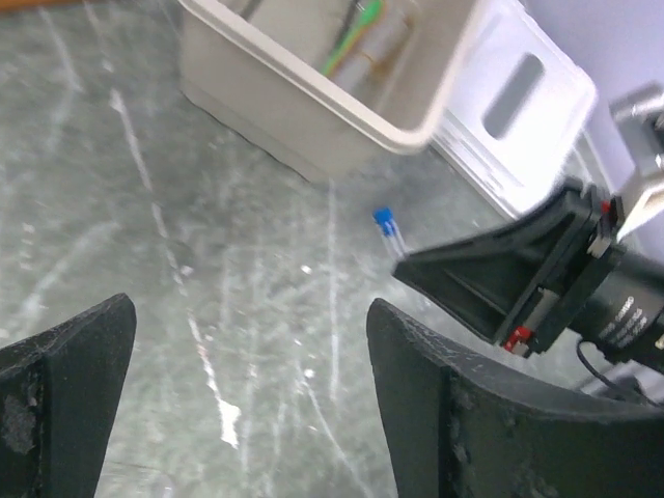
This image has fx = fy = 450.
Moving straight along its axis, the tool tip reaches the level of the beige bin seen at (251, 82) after 230 millimeters.
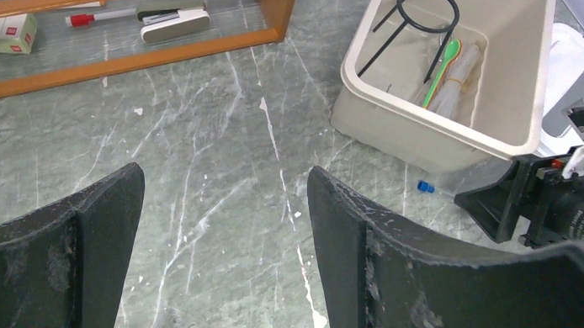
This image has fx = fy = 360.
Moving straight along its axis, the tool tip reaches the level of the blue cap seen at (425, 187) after 167 millimeters.
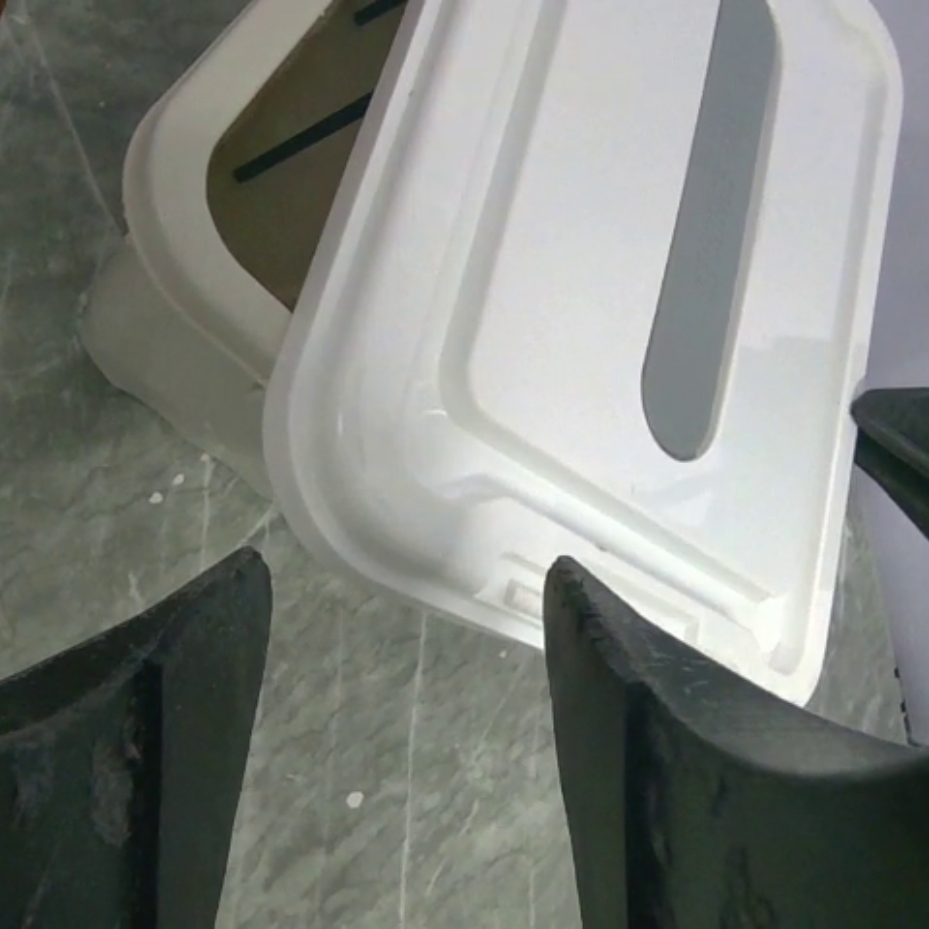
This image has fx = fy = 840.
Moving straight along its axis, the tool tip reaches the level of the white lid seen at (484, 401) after 51 millimeters.
